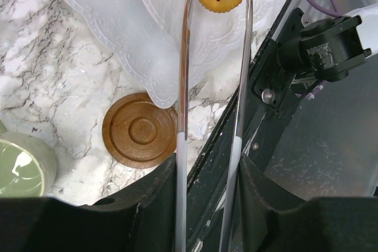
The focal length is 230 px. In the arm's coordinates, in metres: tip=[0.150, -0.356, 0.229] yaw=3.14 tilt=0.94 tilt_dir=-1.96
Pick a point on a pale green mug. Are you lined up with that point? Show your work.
Pale green mug: pixel (16, 169)
Spot straight below the gripper: (149, 138)
Error right in the picture: about -0.151 m
Error up in the picture: about -0.029 m
Picture right, in the arm's axes = (cos(yaw), sin(yaw)) = (cos(3.14), sin(3.14)) = (-1.000, 0.002)
Picture up, in the arm's axes = (-sin(yaw), cos(yaw)) = (-0.002, -1.000)
Move = error right * picture right + error up * picture up = -0.151 * (-1.000, 0.002) + (-0.029) * (-0.002, -1.000) = (0.151, 0.029) m
New position = tip + move = (0.150, -0.356) + (0.151, 0.029) = (0.301, -0.327) m
Distance to move = sqrt(0.151^2 + 0.029^2) = 0.154 m
Lined up (within 0.02 m)? 0.154 >= 0.02, so no
